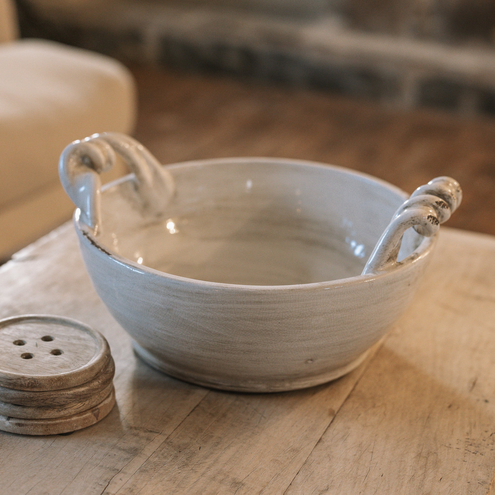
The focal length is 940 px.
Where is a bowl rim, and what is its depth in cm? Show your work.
Position in the image: (196, 282)
Edge pixels: (75, 228), (436, 235)
Size in pixels = √((436 − 75)² + (235 − 228)²) = 361 px
True size ≈ 28.4 cm
Depth = focal length × true size ÷ size in pixels = 940 × 28.4 ÷ 361 = 74.0 cm
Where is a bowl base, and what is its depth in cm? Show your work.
Position in the image: (246, 385)
Edge pixels: (137, 355), (355, 367)
Size in pixels = √((355 − 137)² + (367 − 355)²) = 218 px
True size ≈ 18.1 cm
Depth = focal length × true size ÷ size in pixels = 940 × 18.1 ÷ 218 = 78.0 cm
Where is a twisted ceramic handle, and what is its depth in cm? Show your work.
Position in the image: (103, 160)
Edge pixels: (58, 166), (173, 183)
Size in pixels = √((173 − 58)² + (183 − 166)²) = 116 px
True size ≈ 10.2 cm
Depth = focal length × true size ÷ size in pixels = 940 × 10.2 ÷ 116 = 82.7 cm
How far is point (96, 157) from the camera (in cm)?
81.7
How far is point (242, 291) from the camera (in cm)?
68.7
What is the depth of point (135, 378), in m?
0.797
